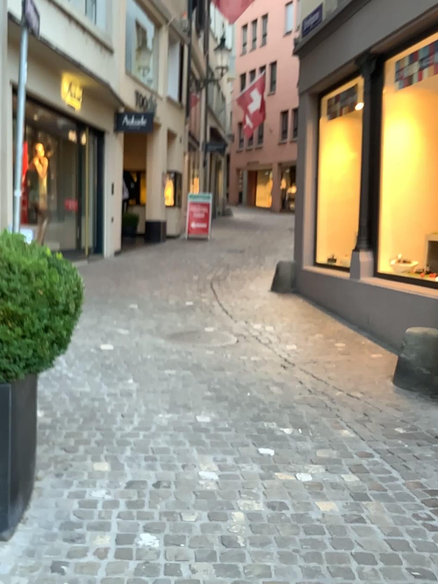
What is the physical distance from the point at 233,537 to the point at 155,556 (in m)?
0.33

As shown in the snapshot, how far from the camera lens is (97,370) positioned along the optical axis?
486 cm

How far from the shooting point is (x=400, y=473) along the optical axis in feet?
11.3

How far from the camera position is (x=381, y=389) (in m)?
4.83

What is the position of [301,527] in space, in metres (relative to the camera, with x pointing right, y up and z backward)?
(0.33, -0.94, -2.77)

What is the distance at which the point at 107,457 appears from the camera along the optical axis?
338 centimetres

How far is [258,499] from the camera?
9.89 feet

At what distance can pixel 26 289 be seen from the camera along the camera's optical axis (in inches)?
96.7

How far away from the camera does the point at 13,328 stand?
2.44 metres

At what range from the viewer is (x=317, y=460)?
352 centimetres

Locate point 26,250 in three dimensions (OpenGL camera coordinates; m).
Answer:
(-0.74, 0.16, -2.66)

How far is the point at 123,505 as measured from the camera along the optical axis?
287 cm

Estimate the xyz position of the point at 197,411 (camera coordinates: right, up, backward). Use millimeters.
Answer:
(-128, -721, -4161)
